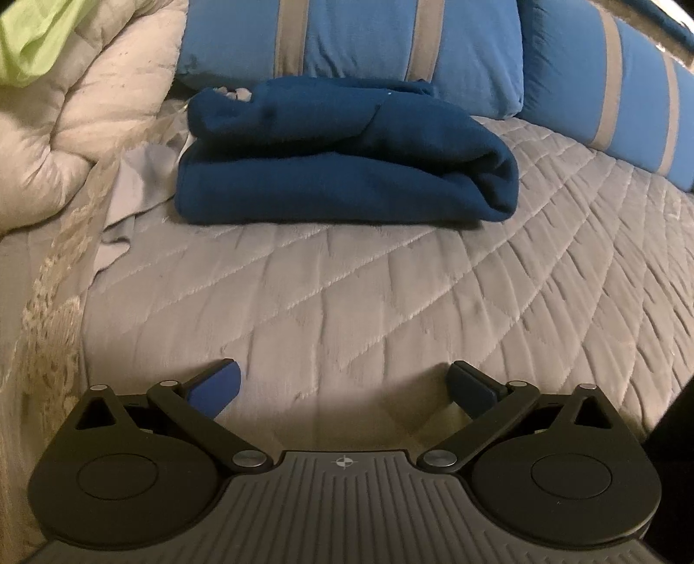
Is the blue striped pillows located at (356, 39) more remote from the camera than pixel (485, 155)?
yes
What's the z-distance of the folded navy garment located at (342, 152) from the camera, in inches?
7.3in.
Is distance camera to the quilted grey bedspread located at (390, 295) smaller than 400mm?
yes
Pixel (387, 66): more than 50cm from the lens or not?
no
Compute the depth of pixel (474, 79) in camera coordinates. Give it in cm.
That's 37.7cm.
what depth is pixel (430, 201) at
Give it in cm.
Pixel (430, 201) sits about 19.1cm away.
